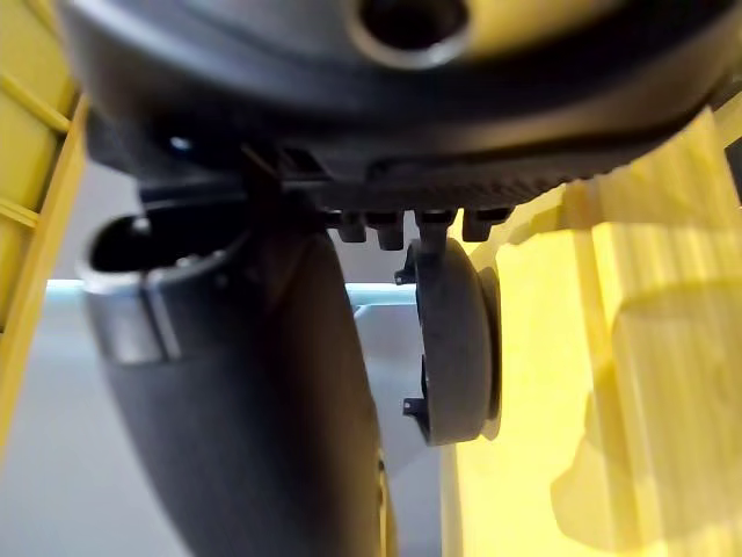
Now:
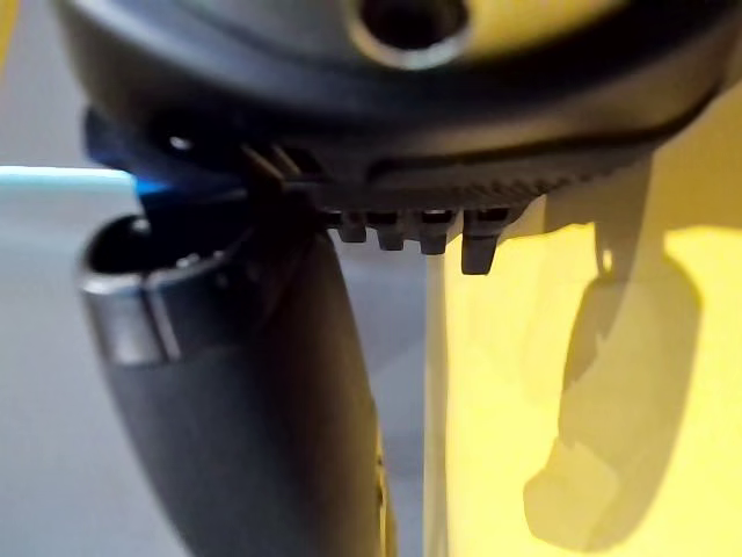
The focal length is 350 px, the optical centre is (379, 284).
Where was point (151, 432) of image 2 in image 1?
on the gripper
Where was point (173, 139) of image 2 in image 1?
on the gripper
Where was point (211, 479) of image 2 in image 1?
on the gripper
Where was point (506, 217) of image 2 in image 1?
on the gripper
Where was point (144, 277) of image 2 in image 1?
on the gripper
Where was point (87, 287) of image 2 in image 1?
on the gripper
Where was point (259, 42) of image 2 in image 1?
on the gripper
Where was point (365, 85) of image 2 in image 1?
on the gripper
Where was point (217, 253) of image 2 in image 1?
on the gripper
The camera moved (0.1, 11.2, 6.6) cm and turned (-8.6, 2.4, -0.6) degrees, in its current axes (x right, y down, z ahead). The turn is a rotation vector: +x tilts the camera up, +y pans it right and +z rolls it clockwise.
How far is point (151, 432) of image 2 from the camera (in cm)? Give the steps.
In image 1: it moves with the camera, so can't triangulate
Estimated depth ≈ 4.8 cm
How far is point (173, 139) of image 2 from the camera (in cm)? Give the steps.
In image 1: it moves with the camera, so can't triangulate
Estimated depth ≈ 4.6 cm
